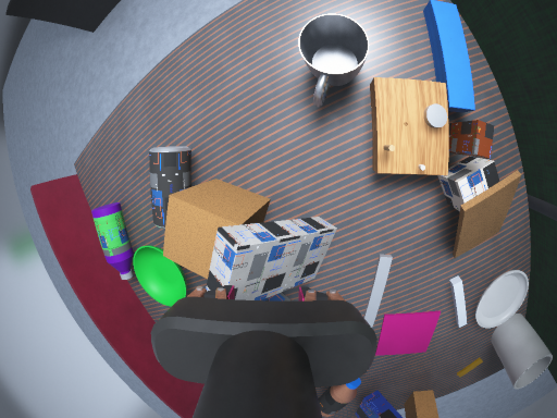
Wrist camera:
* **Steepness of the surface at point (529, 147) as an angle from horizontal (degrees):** 90
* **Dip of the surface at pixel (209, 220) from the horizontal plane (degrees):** 1
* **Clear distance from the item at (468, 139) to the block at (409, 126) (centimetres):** 0.6
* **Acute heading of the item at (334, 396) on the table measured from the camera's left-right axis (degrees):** 72
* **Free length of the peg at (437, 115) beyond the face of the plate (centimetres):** 1.1
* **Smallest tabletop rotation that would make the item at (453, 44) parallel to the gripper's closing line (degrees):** 85
